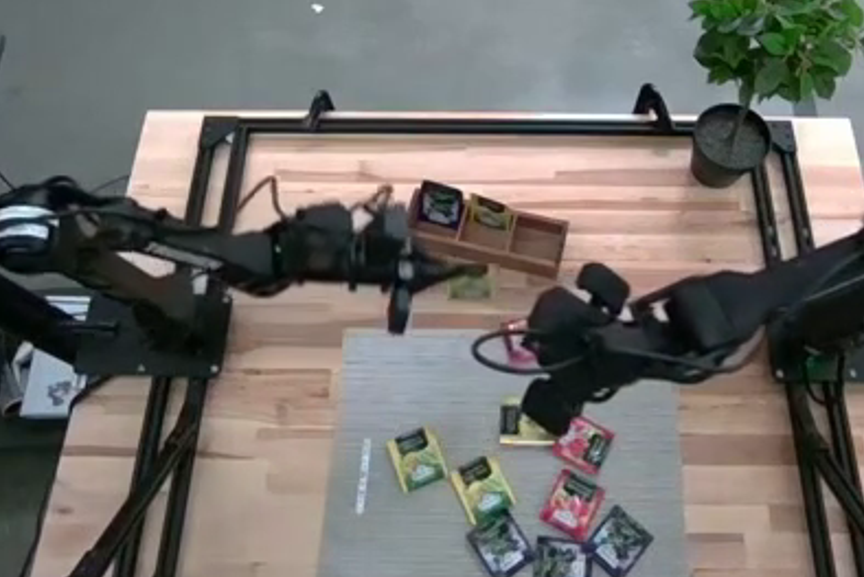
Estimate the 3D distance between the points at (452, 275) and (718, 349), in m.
0.395
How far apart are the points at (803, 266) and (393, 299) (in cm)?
44.6
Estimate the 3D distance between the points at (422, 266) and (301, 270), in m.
0.149
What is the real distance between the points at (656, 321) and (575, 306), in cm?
9.7
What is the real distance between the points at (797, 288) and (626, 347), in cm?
16.2
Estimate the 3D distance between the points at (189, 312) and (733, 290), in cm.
68.0
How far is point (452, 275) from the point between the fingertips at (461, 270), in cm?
1.4
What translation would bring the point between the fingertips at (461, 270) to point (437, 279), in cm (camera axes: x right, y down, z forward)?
-3.1, 1.1, -1.2
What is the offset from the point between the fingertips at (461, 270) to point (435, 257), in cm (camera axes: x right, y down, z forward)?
-3.4, -1.8, -1.0
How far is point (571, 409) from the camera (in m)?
0.720
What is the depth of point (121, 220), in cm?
70.0
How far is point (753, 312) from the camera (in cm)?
60.7
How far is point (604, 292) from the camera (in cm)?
76.3
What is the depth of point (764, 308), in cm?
60.9
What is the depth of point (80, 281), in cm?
77.6
